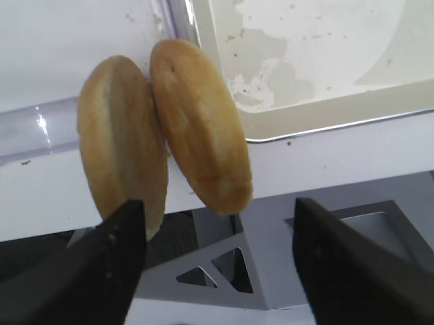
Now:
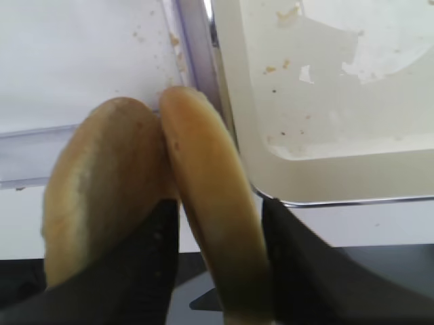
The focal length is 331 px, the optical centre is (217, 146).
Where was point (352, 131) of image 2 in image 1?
[296, 84]
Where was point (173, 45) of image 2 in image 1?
[156, 23]
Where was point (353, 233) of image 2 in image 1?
[309, 177]
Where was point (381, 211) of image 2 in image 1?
[327, 154]
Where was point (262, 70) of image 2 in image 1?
[225, 38]
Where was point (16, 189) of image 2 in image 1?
[22, 164]
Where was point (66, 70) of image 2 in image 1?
[71, 47]
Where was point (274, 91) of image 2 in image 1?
[235, 55]
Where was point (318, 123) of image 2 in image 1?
[270, 79]
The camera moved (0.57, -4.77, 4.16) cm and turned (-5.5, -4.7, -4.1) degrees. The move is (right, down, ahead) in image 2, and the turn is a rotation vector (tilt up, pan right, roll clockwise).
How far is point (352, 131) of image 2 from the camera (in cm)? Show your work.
Match in image 1: (296, 84)
Lens distortion: small
Without the rotation = (296, 84) rotated by (5.5, 4.7, 4.1) degrees = (333, 56)
Disparity in y = 56 − 131 = -75 px
Pixels from centre = 56 − 146 = -90 px
Depth = (focal length × move down − pixels from centre × move ahead) / disparity = (331 × (-4.77) − (-90) × 4.16) / (-75) = (-1578.87 − (-374.4)) / (-75) = -1204.47 / (-75) = 16.1 cm
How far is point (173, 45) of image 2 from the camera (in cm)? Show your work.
Match in image 1: (156, 23)
Lens distortion: small
Without the rotation = (156, 23) rotated by (5.5, 4.7, 4.1) degrees = (192, -16)
Disparity in y = -16 − 45 = -61 px
Pixels from centre = -16 − 146 = -162 px
Depth = (focal length × move down − pixels from centre × move ahead) / disparity = (331 × (-4.77) − (-162) × 4.16) / (-61) = (-1578.87 − (-673.92)) / (-61) = -904.95 / (-61) = 14.8 cm
